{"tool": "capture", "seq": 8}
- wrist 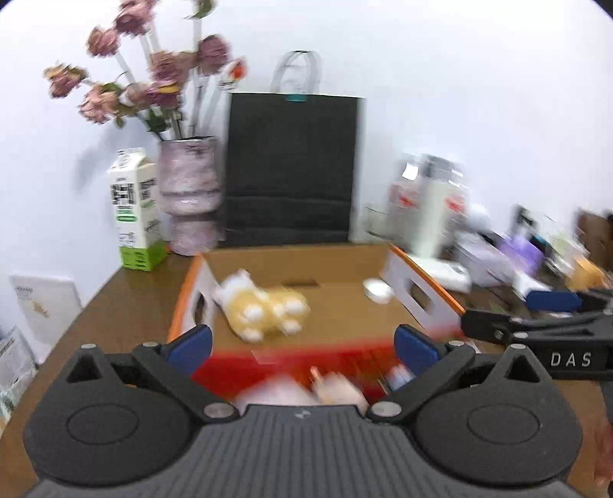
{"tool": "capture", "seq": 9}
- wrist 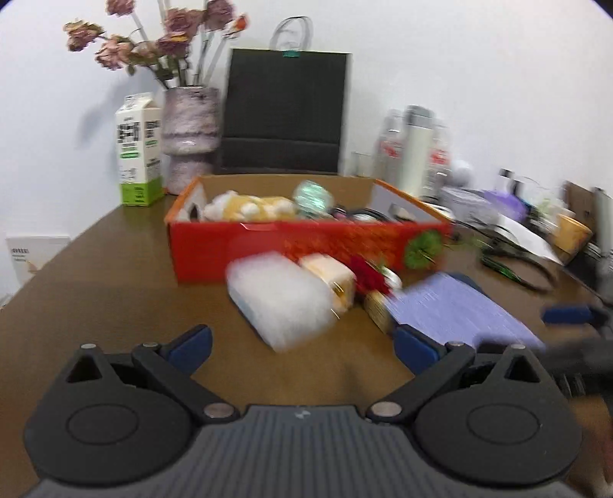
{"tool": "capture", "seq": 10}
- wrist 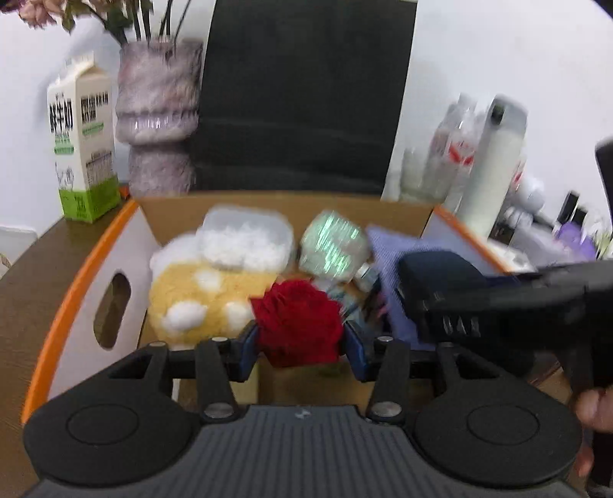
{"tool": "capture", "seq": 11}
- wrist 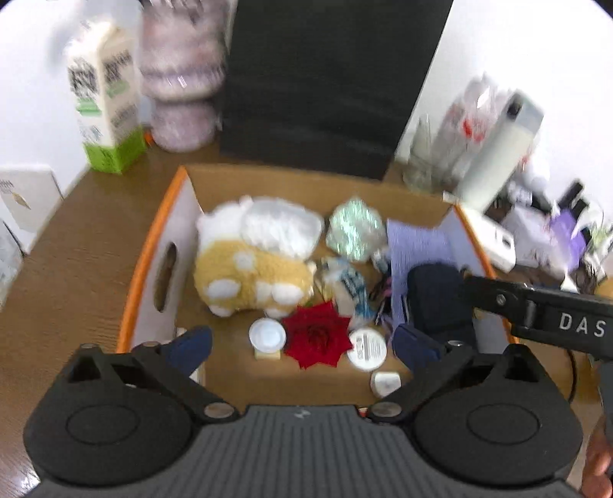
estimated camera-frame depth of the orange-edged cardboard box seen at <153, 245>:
210 millimeters.
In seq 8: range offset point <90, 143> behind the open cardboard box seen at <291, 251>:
87 millimeters.
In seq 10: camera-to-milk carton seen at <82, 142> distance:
259 millimeters.
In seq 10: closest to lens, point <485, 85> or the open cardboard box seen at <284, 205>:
The open cardboard box seen at <284, 205>.
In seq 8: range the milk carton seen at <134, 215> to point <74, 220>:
394 millimeters.
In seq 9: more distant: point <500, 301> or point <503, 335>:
Point <500, 301>.
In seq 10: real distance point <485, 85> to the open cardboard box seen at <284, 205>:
440 millimeters.
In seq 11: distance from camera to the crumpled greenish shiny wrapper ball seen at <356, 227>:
294 millimeters.
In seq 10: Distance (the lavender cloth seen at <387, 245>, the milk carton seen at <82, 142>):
380 millimeters.
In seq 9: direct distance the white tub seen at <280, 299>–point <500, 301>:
281 millimeters.
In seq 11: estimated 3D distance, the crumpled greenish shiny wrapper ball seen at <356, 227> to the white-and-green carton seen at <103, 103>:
350 millimeters.
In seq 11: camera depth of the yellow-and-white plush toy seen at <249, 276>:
229 millimeters.
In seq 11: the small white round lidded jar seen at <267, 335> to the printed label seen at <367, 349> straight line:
95 millimeters.
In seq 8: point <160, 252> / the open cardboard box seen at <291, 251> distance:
285 millimeters.
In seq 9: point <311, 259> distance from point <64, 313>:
271 millimeters.
